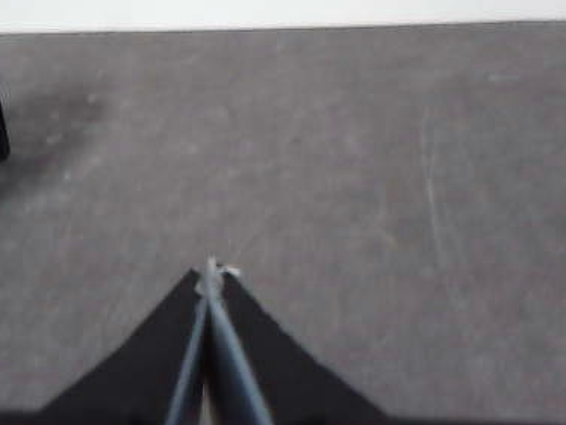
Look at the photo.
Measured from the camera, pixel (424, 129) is 53 cm away.
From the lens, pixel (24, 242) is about 39 cm away.
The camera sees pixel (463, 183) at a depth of 46 cm.
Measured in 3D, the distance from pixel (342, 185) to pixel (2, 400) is 25 cm.
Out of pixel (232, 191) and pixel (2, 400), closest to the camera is pixel (2, 400).
